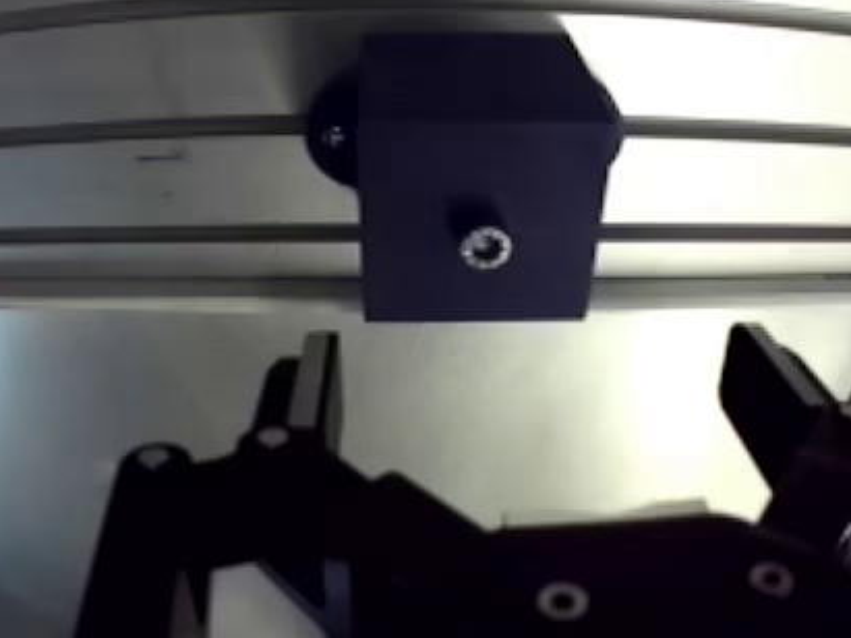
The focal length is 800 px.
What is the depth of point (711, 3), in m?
0.27
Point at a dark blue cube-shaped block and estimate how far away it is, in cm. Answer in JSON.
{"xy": [475, 191], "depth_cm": 23.3}
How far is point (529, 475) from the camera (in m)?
0.41
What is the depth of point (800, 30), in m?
0.27
